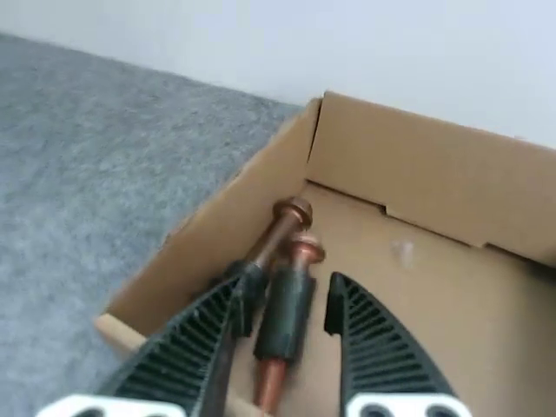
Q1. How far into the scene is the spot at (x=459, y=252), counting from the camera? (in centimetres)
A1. Its depth is about 20.0 centimeters.

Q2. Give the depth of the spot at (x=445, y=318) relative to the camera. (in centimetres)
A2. 17.3 centimeters or so.

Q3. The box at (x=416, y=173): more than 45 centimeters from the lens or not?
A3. no

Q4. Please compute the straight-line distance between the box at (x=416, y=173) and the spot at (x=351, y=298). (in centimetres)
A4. Roughly 10.8 centimeters in a straight line.

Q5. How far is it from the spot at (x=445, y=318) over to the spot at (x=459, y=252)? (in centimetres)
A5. Looks like 4.1 centimeters.

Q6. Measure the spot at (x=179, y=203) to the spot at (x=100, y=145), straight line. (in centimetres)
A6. Roughly 7.4 centimeters in a straight line.

